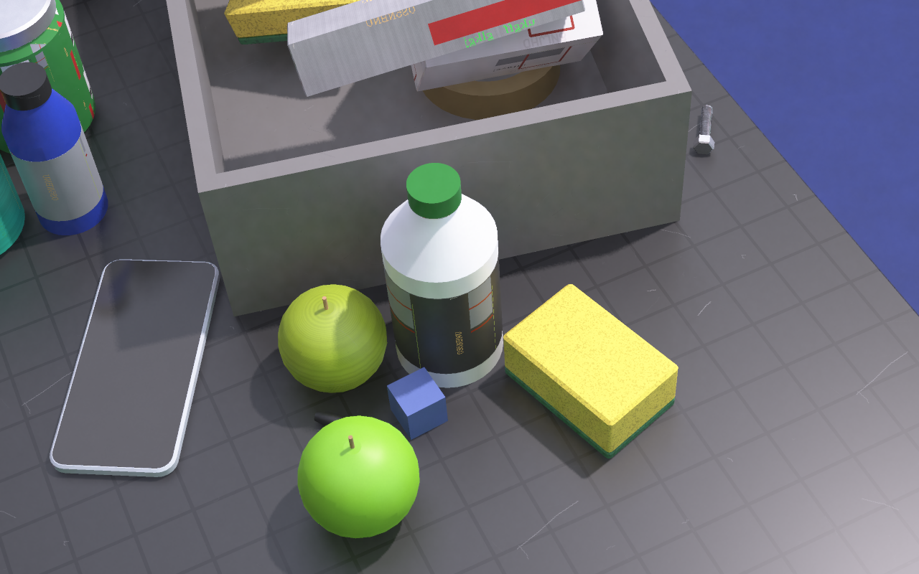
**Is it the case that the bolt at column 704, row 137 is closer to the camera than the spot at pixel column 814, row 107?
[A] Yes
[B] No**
A

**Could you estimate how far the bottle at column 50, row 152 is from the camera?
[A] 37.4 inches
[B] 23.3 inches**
A

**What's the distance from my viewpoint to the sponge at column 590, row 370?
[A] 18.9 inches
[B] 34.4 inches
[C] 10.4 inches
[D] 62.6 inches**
B

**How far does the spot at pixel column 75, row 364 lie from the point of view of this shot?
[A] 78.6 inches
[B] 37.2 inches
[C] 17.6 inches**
B

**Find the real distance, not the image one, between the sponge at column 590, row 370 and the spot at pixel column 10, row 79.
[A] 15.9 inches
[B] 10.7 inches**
A

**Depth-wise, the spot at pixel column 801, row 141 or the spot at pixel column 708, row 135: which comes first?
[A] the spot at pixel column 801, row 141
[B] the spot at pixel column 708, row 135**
B

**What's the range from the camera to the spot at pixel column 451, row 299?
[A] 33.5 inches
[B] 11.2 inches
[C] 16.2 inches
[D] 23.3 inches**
A

